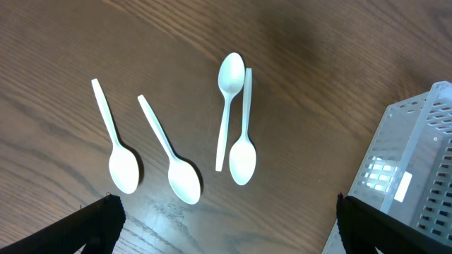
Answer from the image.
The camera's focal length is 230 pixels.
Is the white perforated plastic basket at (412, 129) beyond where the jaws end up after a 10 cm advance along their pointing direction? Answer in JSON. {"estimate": true}
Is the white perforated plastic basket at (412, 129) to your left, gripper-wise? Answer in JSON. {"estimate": false}
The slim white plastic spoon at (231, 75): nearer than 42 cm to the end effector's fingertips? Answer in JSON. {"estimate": true}
